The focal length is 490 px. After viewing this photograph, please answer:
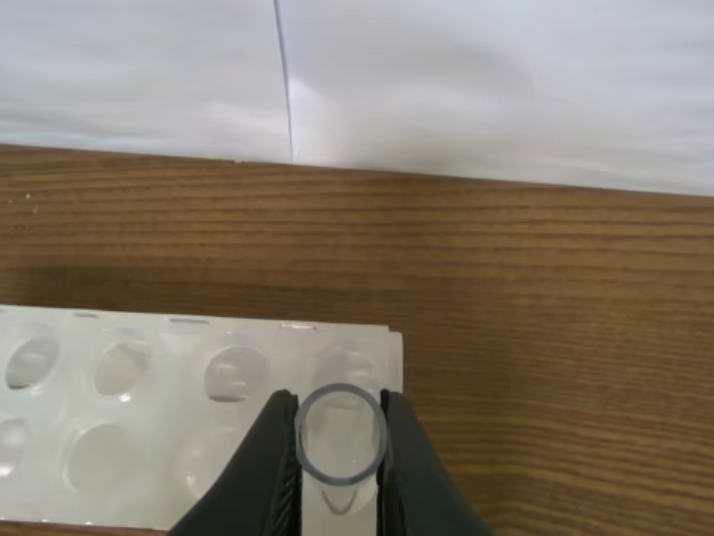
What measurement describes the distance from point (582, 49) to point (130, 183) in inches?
9.51

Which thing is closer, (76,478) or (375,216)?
(76,478)

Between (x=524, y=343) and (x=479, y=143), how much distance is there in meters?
0.106

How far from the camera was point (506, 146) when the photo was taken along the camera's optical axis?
0.262 meters

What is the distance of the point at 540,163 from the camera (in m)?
0.269

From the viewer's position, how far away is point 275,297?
24.4cm

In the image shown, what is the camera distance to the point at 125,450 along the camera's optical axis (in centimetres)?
12.3

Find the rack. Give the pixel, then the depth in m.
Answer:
[88, 417], 0.126 m

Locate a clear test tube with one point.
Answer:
(339, 434)

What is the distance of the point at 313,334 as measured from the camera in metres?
0.133

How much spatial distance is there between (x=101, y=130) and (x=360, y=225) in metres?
0.159

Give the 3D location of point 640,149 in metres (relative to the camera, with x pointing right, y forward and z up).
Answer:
(0.146, 0.256, 0.061)

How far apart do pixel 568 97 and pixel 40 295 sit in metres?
0.278

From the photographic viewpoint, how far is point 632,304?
250 millimetres

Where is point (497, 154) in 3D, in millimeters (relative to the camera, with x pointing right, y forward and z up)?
(76, 266, 61)

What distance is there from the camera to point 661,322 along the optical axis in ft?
0.805

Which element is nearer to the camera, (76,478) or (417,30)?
(76,478)

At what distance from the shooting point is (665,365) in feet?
0.769

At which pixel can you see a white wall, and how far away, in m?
[460, 91], 0.235 m

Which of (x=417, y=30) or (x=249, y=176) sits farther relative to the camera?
(x=249, y=176)
